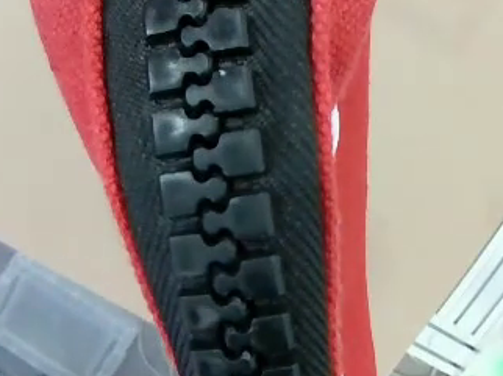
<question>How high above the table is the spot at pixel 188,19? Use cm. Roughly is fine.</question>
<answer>36 cm.</answer>
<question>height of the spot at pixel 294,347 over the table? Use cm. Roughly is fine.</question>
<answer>37 cm.</answer>
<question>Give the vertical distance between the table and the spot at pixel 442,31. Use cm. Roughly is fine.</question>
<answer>0 cm.</answer>
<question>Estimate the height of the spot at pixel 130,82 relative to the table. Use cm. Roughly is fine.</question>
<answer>36 cm.</answer>
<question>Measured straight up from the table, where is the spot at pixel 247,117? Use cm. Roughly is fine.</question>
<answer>37 cm.</answer>
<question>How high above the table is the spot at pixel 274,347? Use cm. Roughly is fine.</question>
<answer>37 cm.</answer>
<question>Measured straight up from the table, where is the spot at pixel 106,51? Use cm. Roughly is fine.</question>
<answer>36 cm.</answer>
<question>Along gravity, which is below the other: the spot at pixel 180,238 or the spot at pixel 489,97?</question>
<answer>The spot at pixel 489,97.</answer>
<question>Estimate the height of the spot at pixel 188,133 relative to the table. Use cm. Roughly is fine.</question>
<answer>37 cm.</answer>
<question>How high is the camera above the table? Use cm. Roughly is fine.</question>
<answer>43 cm.</answer>
